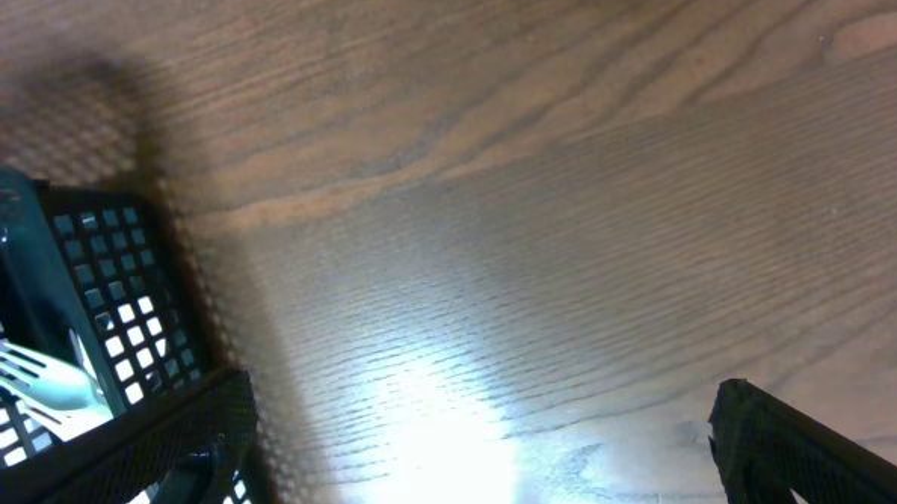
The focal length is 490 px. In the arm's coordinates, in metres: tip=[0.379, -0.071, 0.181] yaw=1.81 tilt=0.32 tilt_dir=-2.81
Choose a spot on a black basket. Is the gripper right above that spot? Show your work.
Black basket: at (136, 325)
Spot straight below the gripper: (490, 256)
Gap right in the image ≈ -0.177 m
Gap up in the image ≈ -0.030 m
Image right, in the arm's axes = (cos(yaw), sin(yaw)) = (cos(1.81), sin(1.81)) = (-0.237, 0.972)
Image up, in the arm's axes = (-sin(yaw), cos(yaw)) = (-0.972, -0.237)
Move = gap right · image right + gap up · image up = -0.177 · (-0.237, 0.972) + (-0.030) · (-0.972, -0.237) = (0.071, -0.165) m
Goal = tip + move = (0.379, -0.071) + (0.071, -0.165) = (0.450, -0.236) m
Length of the move = √(0.071² + (-0.165)²) = 0.180 m
Lined up (within 0.02 m)? 0.180 ≥ 0.02, so no
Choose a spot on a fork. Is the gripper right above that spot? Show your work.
Fork: at (55, 387)
Spot straight below the gripper: (490, 256)
Gap right in the image ≈ -0.250 m
Gap up in the image ≈ -0.077 m
Image right, in the arm's axes = (cos(yaw), sin(yaw)) = (cos(1.81), sin(1.81)) = (-0.237, 0.972)
Image up, in the arm's axes = (-sin(yaw), cos(yaw)) = (-0.972, -0.237)
Move = gap right · image right + gap up · image up = -0.250 · (-0.237, 0.972) + (-0.077) · (-0.972, -0.237) = (0.134, -0.225) m
Goal = tip + move = (0.379, -0.071) + (0.134, -0.225) = (0.513, -0.296) m
Length of the move = √(0.134² + (-0.225)²) = 0.262 m
Lined up (within 0.02 m)? 0.262 ≥ 0.02, so no
